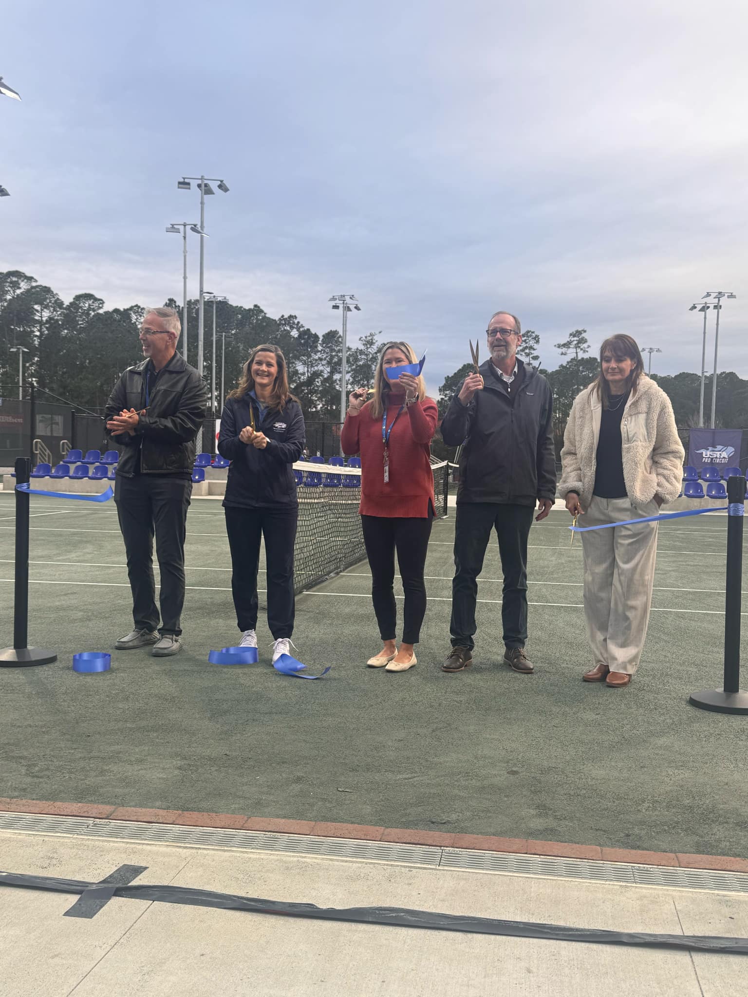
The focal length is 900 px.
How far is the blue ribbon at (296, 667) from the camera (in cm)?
517.8
